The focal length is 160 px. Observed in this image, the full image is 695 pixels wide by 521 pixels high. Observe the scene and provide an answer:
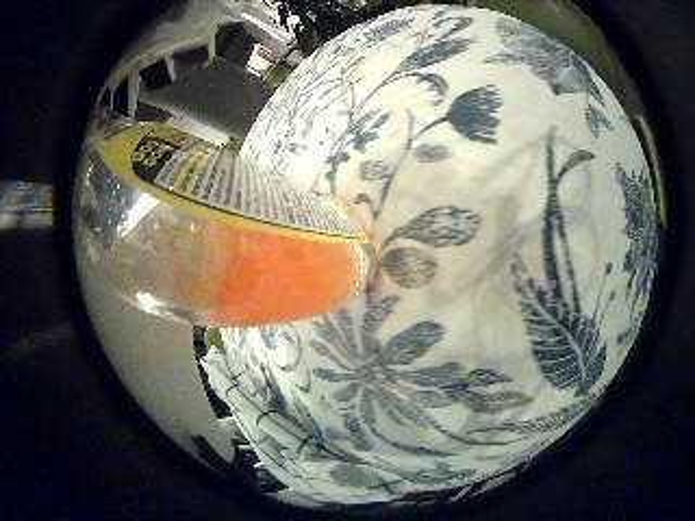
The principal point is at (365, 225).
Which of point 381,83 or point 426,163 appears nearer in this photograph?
point 426,163

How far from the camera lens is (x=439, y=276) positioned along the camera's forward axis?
6.3 centimetres

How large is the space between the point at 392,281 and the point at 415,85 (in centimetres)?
12.1

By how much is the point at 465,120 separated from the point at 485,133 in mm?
13

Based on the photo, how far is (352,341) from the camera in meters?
0.079

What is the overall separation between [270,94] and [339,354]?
5.995 ft

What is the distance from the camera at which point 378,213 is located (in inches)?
3.40

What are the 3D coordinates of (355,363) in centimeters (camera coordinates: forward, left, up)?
(7.5, 0.9, -8.6)

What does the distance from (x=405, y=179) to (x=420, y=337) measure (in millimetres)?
76

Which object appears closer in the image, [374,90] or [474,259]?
[474,259]

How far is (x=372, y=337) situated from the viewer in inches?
2.89

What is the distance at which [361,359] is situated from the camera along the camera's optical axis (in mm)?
73

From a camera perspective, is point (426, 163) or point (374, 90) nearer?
point (426, 163)

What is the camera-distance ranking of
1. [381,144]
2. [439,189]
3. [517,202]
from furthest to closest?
1. [381,144]
2. [439,189]
3. [517,202]

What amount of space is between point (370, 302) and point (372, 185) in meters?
0.064

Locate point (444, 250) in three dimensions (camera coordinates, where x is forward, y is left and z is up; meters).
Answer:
(0.064, -0.031, -0.014)

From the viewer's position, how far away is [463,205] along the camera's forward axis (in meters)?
0.063

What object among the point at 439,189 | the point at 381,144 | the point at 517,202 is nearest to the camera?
the point at 517,202

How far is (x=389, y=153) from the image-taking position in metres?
0.090

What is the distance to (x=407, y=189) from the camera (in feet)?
0.261

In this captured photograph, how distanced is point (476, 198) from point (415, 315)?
0.057 meters

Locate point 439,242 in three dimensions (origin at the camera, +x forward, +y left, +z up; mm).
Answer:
(66, -30, -10)

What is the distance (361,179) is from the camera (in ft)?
0.322
